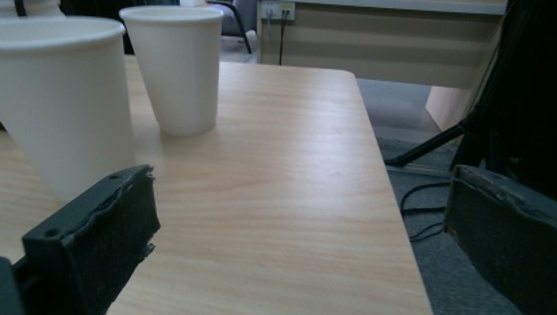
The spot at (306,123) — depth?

roughly 13.1 in

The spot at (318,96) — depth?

roughly 16.0 in

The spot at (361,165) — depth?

roughly 10.4 in

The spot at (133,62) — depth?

roughly 20.6 in

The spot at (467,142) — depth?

roughly 53.2 in

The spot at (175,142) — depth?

roughly 11.2 in

